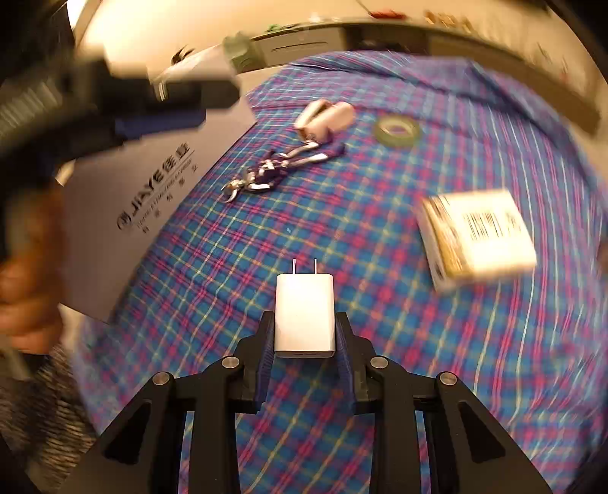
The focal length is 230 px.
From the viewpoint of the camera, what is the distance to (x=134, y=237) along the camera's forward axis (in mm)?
187

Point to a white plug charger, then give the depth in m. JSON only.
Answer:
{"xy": [304, 304], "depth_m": 0.114}

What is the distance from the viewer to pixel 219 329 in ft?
0.484

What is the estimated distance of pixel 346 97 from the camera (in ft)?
0.802

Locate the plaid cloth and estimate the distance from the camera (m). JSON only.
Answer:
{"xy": [380, 342], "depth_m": 0.119}

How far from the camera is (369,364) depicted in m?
0.076

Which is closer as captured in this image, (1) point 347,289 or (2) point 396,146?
(1) point 347,289

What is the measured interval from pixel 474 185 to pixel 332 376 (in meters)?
0.175

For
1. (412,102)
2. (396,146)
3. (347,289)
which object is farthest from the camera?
(412,102)

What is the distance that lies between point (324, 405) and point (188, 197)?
0.232 metres

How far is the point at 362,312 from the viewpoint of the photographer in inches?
5.08

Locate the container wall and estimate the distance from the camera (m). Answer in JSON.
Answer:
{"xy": [159, 178], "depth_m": 0.188}

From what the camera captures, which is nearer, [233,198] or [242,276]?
[242,276]

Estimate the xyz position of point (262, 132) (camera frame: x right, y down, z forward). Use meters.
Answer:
(-0.048, -0.151, 0.249)

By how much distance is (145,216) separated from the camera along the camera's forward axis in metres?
0.191

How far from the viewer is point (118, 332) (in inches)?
6.77

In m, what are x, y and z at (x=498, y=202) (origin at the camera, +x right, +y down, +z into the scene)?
(0.125, -0.036, 0.108)

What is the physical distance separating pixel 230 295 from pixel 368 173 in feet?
0.463

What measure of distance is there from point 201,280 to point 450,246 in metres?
0.172

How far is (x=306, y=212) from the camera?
0.173m
